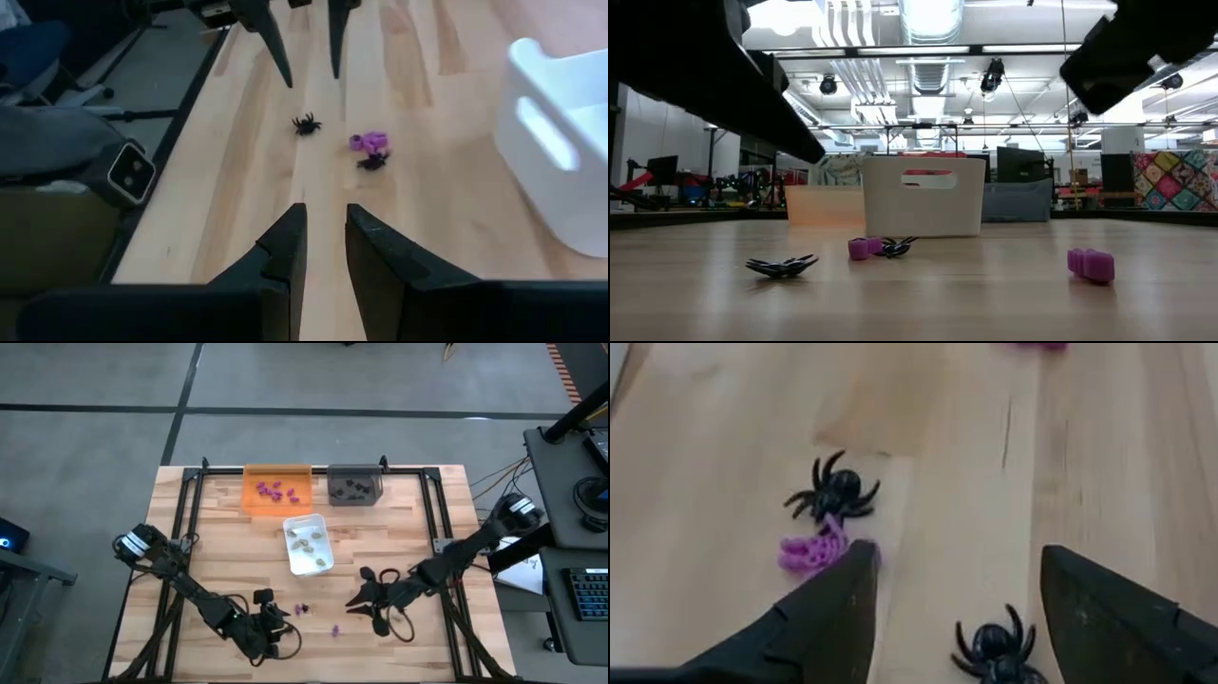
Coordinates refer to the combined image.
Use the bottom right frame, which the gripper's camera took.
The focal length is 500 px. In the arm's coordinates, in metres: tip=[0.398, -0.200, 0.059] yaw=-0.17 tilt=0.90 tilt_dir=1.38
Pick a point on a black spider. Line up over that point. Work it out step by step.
Black spider: at (999, 657)
Spot straight below the gripper: (943, 636)
Gap right in the picture ~ 0.017 m
Gap up in the picture ~ -0.007 m
Picture right, in the arm's axes = (cos(yaw), sin(yaw)) = (cos(-0.17), sin(-0.17)) = (0.986, -0.169)
Picture up, in the arm's axes = (-sin(yaw), cos(yaw)) = (0.169, 0.986)
Move = gap right * picture right + gap up * picture up = 0.017 * (0.986, -0.169) + (-0.007) * (0.169, 0.986) = (0.016, -0.010) m
New position = tip + move = (0.398, -0.200) + (0.016, -0.010) = (0.414, -0.210) m
Length of the move = sqrt(0.016**2 + (-0.010)**2) = 0.019 m
Lined up to begin with (within 0.02 m)? 0.019 < 0.02, so yes
